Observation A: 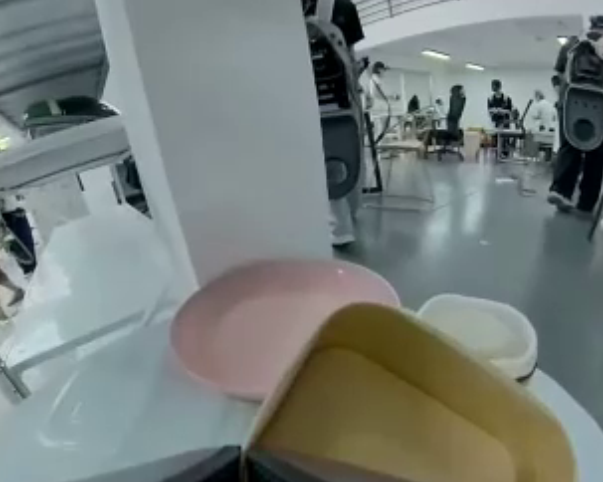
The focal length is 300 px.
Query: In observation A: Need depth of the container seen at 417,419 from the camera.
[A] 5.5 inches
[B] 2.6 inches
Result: A
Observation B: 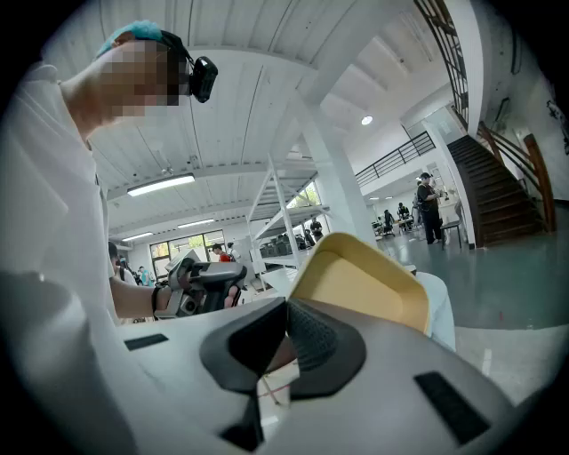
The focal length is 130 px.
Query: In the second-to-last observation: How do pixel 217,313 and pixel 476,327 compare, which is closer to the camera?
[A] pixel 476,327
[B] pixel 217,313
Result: A
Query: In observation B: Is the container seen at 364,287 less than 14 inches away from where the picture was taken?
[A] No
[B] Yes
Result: B
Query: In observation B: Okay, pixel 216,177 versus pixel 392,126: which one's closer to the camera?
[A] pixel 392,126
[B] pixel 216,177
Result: B
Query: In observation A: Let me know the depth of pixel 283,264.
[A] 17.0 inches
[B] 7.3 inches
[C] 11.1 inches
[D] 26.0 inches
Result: A
